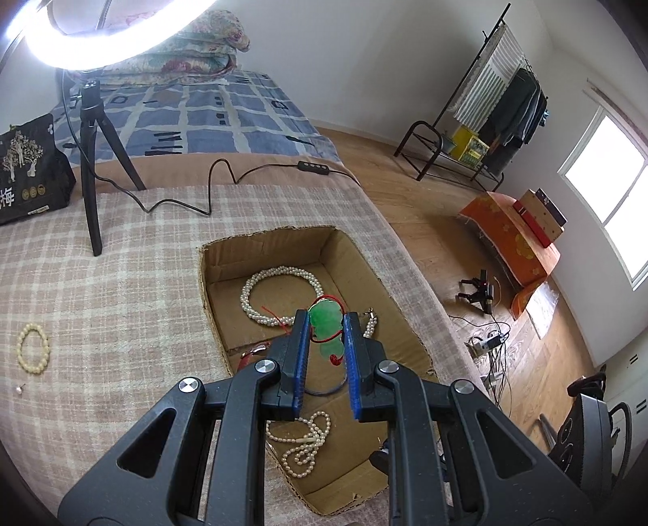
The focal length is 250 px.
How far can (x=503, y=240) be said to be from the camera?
121.9 cm

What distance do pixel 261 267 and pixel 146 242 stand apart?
0.492ft

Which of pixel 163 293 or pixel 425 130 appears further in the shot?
pixel 425 130

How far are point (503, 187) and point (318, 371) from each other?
2983 mm

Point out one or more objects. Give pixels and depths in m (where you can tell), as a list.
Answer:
- green jade pendant (324,320): 0.115 m
- ring-light tripod (91,162)
- cream bead bracelet (33,349)
- black bag (28,170)
- open cardboard box (211,259): 0.226 m
- thin pearl strand (303,442)

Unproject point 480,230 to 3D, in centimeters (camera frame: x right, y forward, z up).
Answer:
(97.9, 135.0, 16.0)

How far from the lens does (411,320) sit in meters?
0.32

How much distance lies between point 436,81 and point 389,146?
718 mm

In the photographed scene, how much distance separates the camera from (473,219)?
1.37 m

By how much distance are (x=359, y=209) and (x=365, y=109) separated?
1.50 m

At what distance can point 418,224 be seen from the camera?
1.21 meters

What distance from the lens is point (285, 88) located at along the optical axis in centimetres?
125.0

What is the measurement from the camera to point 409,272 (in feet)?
1.23

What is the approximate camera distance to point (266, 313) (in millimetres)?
251

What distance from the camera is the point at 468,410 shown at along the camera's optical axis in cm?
4.9

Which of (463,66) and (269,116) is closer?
(269,116)

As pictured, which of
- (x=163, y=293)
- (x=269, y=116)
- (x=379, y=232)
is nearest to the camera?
(x=163, y=293)

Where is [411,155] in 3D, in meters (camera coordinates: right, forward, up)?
(0.725, 1.896, 0.841)
